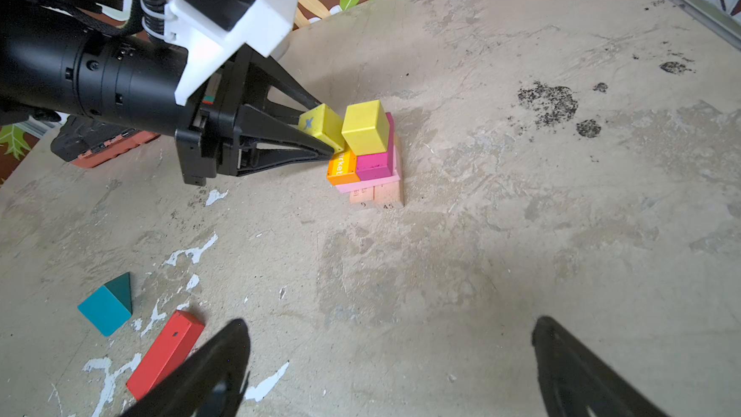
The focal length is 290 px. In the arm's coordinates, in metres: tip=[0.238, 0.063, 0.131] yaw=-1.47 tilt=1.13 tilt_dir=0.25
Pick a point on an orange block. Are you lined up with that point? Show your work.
Orange block: at (340, 168)
Spot straight below the gripper: (445, 366)
Error right in the picture ≈ -0.068 m
Error up in the picture ≈ 0.136 m
Picture right, in the arm's axes = (cos(yaw), sin(yaw)) = (cos(-1.47), sin(-1.47)) = (0.101, -0.995)
Picture up, in the arm's axes = (-sin(yaw), cos(yaw)) = (0.995, 0.101)
Move = error right × picture right + error up × picture up = -0.068 × (0.101, -0.995) + 0.136 × (0.995, 0.101) = (0.128, 0.081) m
Goal = tip + move = (0.238, 0.063) + (0.128, 0.081) = (0.366, 0.144) m
Distance to move = √(0.128² + 0.081²) = 0.151 m
Lined up (within 0.02 m)? 0.151 ≥ 0.02, so no
